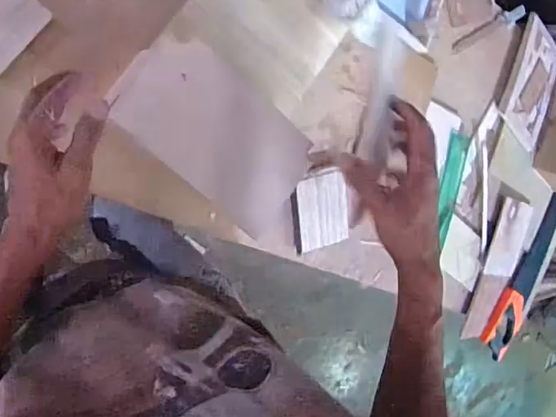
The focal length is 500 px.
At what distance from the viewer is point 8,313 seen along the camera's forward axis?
333 mm

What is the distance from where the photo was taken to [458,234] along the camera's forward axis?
2.814 feet

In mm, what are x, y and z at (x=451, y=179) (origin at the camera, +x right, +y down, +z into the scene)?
(293, -41, 798)

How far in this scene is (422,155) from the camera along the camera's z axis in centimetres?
45.5

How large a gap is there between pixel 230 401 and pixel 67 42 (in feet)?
1.369

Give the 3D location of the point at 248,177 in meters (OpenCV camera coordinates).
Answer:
(-0.031, -0.033, 0.536)

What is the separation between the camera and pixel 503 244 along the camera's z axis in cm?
91.5

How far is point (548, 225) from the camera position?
1.044 m

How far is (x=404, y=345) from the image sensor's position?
43.2 centimetres

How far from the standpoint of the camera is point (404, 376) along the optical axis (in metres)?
0.419

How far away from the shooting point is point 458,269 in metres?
0.880

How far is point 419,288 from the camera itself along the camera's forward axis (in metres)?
0.433

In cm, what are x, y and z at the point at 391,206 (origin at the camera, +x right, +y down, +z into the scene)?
(10.4, -0.1, 44.3)
